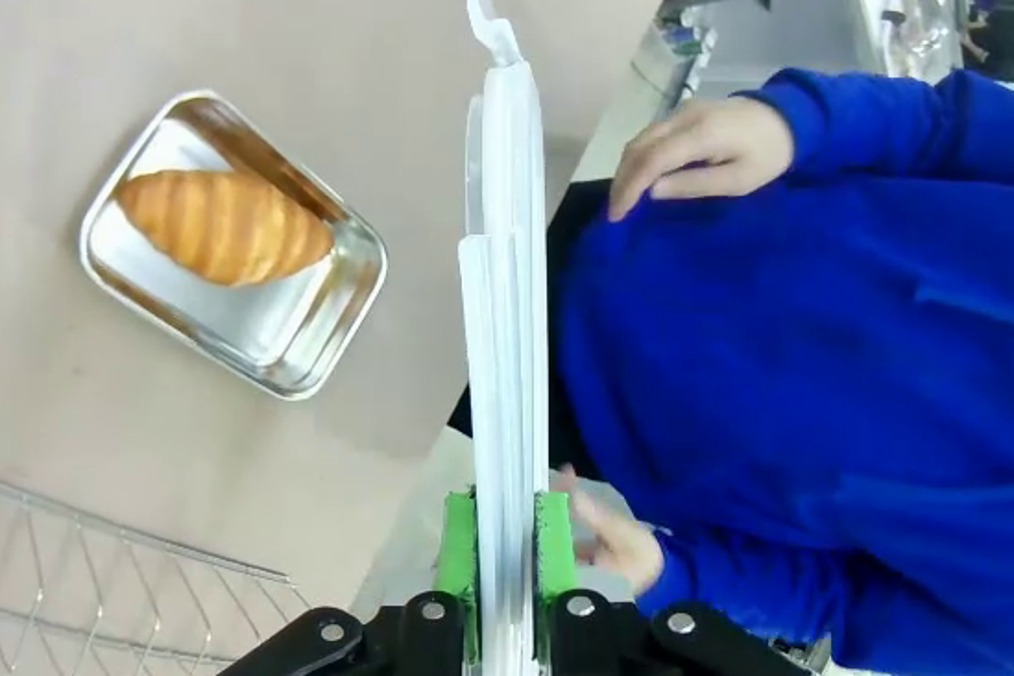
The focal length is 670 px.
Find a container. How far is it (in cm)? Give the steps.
Pixel: (279, 333)
Edges: (178, 337), (295, 162)
Size in the image = √((295 − 178)² + (337 − 162)²) = 211 px
True size ≈ 12.7 cm
Distance from the camera = focal length × true size ÷ size in the image = 670 × 12.7 ÷ 211 = 40.3 cm
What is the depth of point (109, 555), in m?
0.385
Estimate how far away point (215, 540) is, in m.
0.428
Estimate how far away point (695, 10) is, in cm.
191.2
